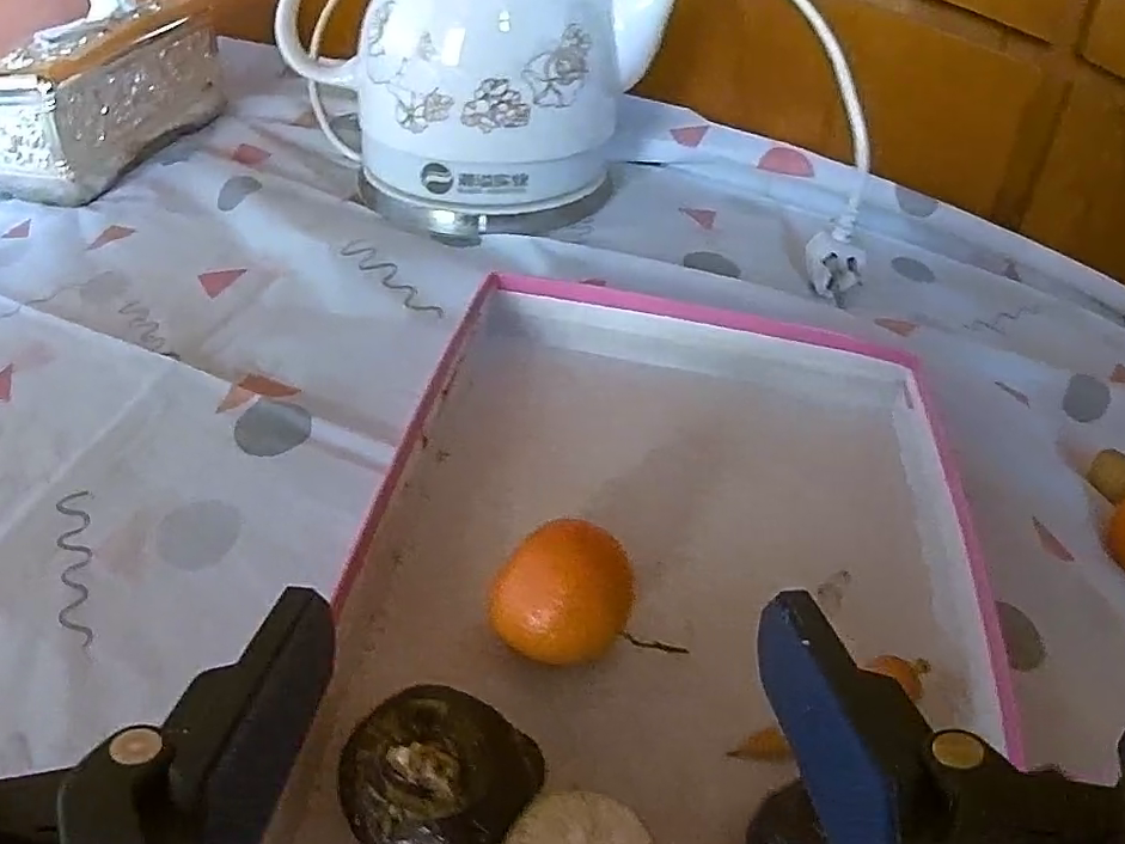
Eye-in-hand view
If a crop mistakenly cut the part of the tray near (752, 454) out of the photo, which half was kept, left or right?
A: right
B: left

B

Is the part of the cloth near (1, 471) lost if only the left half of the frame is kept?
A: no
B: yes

A

